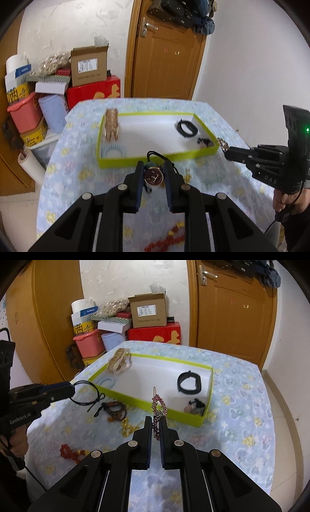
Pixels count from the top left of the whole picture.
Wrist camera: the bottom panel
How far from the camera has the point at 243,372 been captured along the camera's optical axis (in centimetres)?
28.7

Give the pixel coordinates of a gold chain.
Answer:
[128,427]

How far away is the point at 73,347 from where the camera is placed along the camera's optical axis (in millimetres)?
758

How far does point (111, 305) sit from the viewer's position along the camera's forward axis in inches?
24.43

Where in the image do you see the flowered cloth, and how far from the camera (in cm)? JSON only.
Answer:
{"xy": [242, 407], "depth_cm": 20.5}

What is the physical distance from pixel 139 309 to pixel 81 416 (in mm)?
776

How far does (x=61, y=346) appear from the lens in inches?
25.85

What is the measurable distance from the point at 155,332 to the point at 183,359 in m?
0.544

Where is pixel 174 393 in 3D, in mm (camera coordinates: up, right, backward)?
(-7, 43, -254)

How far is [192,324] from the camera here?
832 mm

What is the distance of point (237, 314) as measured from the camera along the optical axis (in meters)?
0.657

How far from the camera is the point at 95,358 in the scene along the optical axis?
0.845m

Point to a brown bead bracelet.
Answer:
(115,409)

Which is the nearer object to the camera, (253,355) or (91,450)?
(91,450)

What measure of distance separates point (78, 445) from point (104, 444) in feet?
0.191

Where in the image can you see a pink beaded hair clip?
[158,409]

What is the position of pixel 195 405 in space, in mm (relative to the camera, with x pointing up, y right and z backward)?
(-30, 77, -216)

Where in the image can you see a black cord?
(85, 393)

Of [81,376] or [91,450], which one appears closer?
[91,450]

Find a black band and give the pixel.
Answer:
(188, 383)

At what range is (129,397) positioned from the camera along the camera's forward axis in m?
0.219

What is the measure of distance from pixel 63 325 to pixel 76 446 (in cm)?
93.4

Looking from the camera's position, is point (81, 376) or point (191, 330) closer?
point (81, 376)
